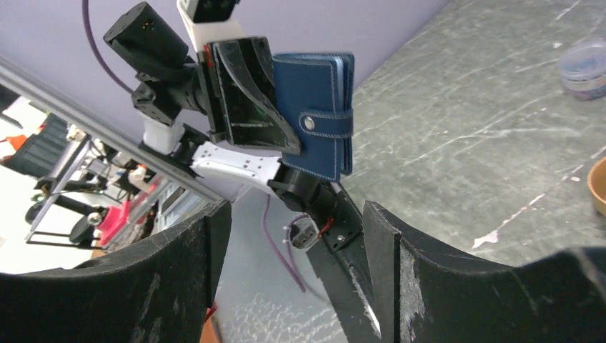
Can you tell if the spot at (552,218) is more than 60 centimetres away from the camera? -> nope
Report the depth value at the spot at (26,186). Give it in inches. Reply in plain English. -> The camera is separated from the spot at (26,186) by 114.9 inches.
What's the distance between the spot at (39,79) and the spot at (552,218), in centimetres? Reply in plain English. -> Straight-line distance, the spot at (39,79) to the spot at (552,218): 89.4 centimetres.
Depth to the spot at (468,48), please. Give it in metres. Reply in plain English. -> From where the picture was taken, the spot at (468,48) is about 0.632 metres away.
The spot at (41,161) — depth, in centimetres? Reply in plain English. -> The spot at (41,161) lies at roughly 322.5 centimetres from the camera.
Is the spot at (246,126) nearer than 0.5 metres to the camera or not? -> yep
